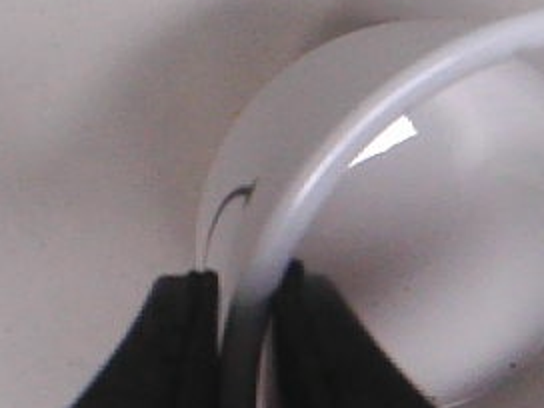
Prompt: Checking: how far is point [531, 193] from my camera right now? Roughly is fine.
Response: 20 cm

Prompt: Checking: how far is point [131, 363] from my camera right now? Roughly is fine.
Response: 10 cm

Prompt: Checking: how far is point [521, 241] from my camera right now? Roughly is fine.
Response: 20 cm

Prompt: Checking: how far is point [59, 281] from my camera right now? Roughly is fine.
Response: 21 cm

